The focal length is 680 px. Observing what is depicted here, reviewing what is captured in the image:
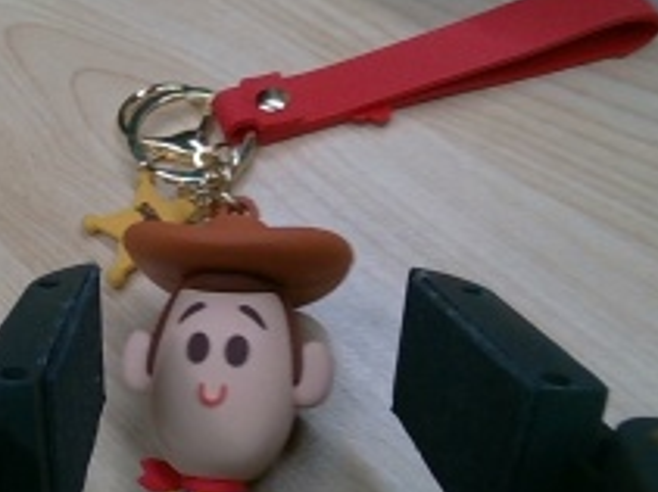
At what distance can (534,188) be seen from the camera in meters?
0.162

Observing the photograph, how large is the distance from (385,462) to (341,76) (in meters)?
0.093

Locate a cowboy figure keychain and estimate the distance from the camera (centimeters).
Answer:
[222, 390], 10.4 centimeters

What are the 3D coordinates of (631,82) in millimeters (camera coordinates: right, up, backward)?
(71, 39, -183)

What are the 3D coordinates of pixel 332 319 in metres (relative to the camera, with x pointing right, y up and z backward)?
(0.000, -0.015, -0.138)

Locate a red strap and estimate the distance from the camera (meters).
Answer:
(453, 54), 0.173 meters

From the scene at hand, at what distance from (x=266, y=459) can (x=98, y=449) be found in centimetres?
3.5

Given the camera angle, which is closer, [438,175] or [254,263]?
[254,263]

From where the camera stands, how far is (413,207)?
6.15 inches

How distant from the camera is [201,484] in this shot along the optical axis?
0.104 metres

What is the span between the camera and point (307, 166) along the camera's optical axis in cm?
16.1

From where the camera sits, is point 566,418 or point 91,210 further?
point 91,210

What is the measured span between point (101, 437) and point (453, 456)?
0.070m

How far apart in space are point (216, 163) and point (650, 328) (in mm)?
94

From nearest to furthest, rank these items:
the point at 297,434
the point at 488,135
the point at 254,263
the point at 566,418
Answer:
the point at 566,418 → the point at 254,263 → the point at 297,434 → the point at 488,135

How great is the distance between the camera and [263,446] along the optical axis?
106 millimetres

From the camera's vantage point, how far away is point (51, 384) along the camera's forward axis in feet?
0.226

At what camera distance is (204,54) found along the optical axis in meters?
0.181

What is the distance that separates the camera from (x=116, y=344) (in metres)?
0.132
